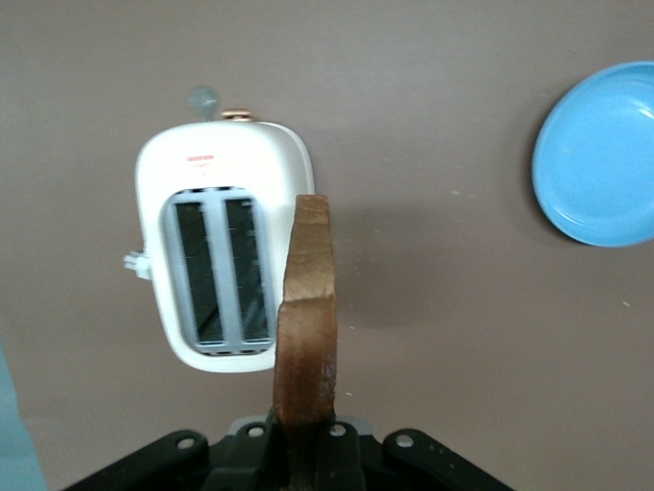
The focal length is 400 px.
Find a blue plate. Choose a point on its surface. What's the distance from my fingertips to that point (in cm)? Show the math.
Where the fingertips would meet: pixel (305, 399), depth ≈ 16.4 cm
Blue plate: pixel (594, 153), depth ≈ 44.8 cm
Forward = object depth − fingertip depth = 44.8 − 16.4 = 28.4 cm
Right of the fingertips ≈ 31.2 cm
Down from the fingertips ≈ -17.2 cm
Distance = √(forward² + right² + down²) = √(28.4² + 31.2² + (-17.2)²) = 45.6 cm
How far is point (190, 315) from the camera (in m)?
0.347
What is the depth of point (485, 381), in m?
0.538
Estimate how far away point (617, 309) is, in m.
0.505
